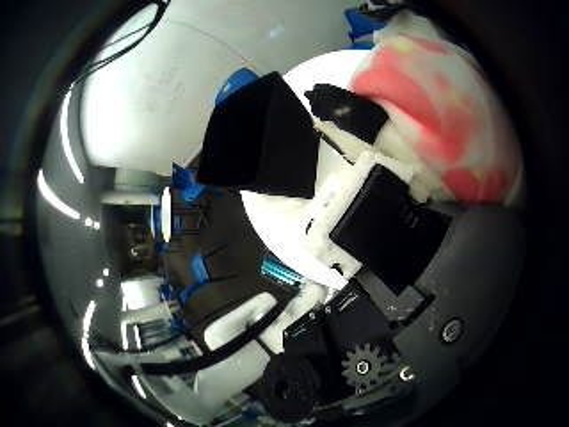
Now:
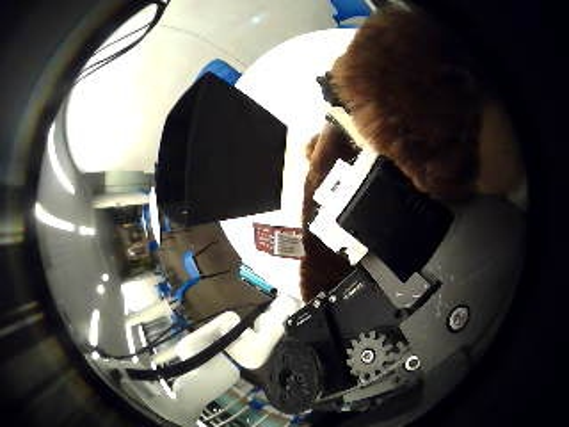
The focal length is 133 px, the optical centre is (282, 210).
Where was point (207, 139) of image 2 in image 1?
[279, 119]
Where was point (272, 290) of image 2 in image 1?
[296, 283]
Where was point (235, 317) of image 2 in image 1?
[271, 299]
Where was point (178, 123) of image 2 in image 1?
[226, 113]
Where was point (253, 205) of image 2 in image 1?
[300, 185]
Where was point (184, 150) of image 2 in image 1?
[228, 138]
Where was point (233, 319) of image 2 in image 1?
[269, 301]
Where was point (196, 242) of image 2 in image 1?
[205, 245]
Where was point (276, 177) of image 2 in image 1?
[314, 167]
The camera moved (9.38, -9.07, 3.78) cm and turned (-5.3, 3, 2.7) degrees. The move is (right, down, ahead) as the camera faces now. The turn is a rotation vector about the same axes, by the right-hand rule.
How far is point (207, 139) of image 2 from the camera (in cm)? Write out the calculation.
In image 1: (279, 119)
Lens distortion: too large to triangulate
Depth ≈ 18.0 cm
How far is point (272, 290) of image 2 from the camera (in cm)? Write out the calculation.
In image 1: (296, 283)
Lens distortion: too large to triangulate
Depth ≈ 55.8 cm
